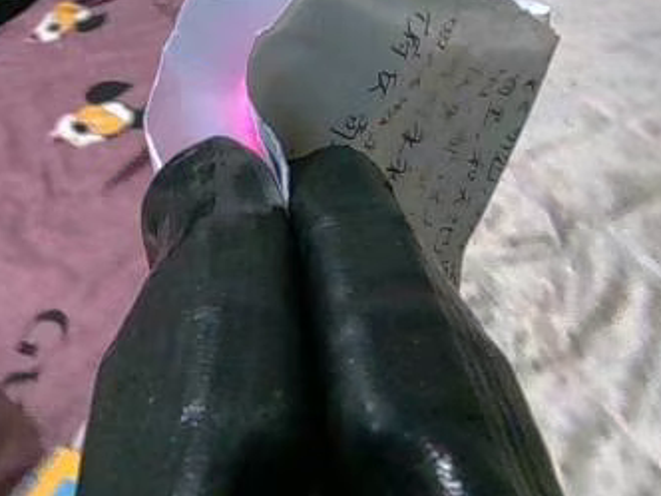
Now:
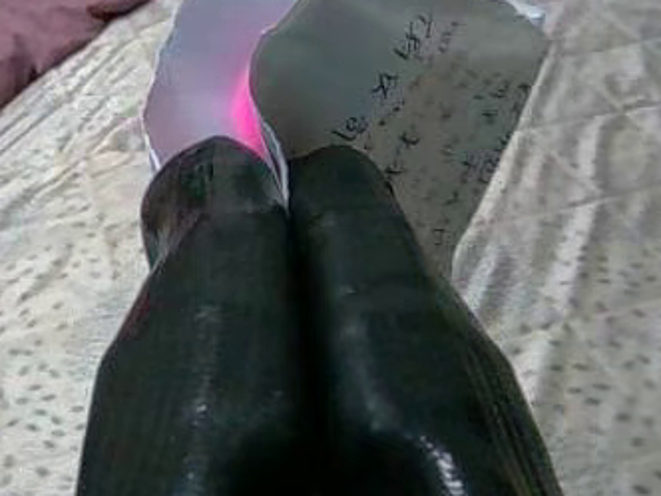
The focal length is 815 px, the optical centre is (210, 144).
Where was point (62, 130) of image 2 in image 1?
hidden
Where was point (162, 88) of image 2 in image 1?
moved
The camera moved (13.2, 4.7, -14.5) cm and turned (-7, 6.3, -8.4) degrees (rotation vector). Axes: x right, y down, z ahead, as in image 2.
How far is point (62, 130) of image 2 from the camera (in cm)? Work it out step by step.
Same point in image 1: hidden, so can't triangulate
Depth by eye: about 75.7 cm
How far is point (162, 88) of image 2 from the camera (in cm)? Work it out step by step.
Same point in image 1: it moved, so can't triangulate
Depth by eye: about 11.8 cm
